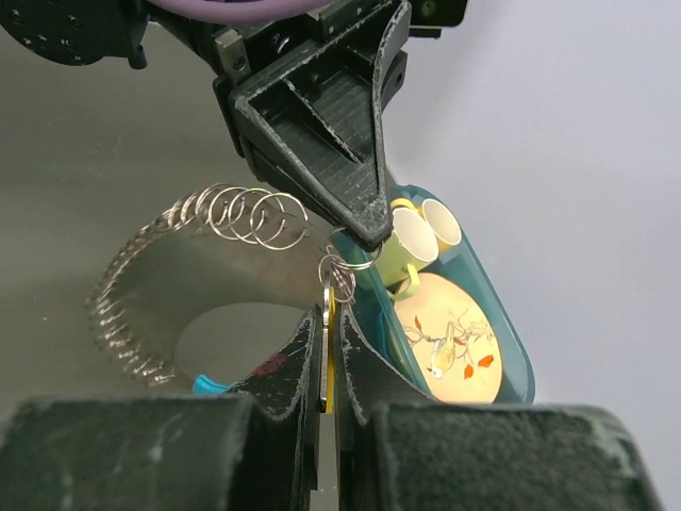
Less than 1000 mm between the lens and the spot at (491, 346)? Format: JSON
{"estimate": true}
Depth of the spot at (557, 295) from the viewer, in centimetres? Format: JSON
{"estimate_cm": 66.5}
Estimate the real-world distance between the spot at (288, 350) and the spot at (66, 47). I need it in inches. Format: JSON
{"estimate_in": 8.9}
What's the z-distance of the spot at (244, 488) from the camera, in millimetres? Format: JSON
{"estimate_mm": 31}
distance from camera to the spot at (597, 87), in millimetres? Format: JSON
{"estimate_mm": 588}
